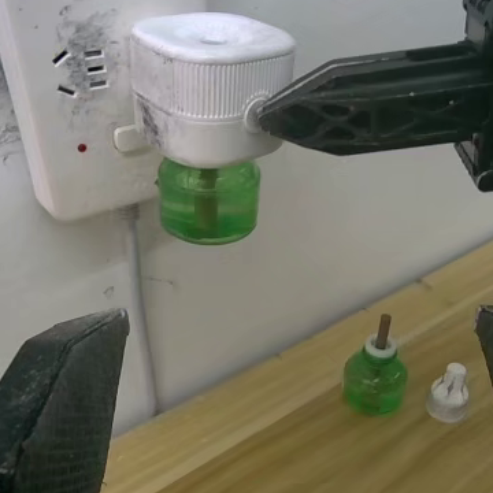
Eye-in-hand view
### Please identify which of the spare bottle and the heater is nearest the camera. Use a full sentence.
The spare bottle and the heater differ in depth, and the closer of them is the heater.

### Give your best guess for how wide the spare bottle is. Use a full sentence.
The real width of the spare bottle is roughly 4.1 centimeters.

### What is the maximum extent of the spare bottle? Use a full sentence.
Along its longest axis, the spare bottle measures 6.0 centimeters.

